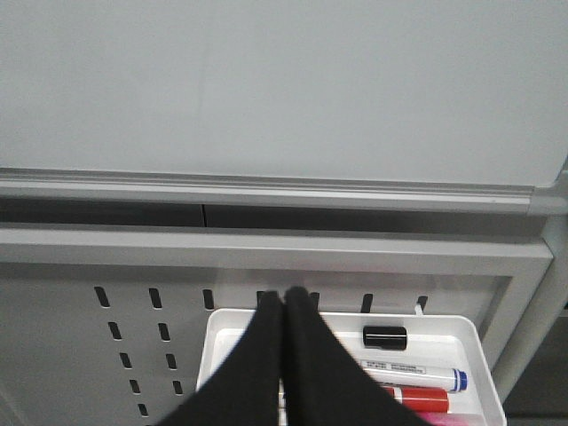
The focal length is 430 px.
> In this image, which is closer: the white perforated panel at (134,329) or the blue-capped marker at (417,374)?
The blue-capped marker
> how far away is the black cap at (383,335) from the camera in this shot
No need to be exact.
Approximately 33 centimeters
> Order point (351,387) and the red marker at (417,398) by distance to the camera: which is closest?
Point (351,387)
